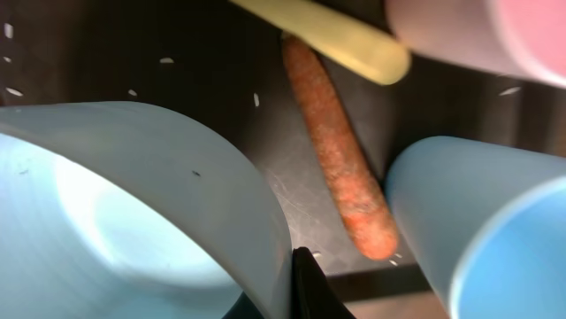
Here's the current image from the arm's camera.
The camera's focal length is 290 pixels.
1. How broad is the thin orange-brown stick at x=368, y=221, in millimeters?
20mm.
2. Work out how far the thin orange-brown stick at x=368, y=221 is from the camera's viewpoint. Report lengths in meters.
0.149m.
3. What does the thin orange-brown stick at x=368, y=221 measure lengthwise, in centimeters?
12.6cm.
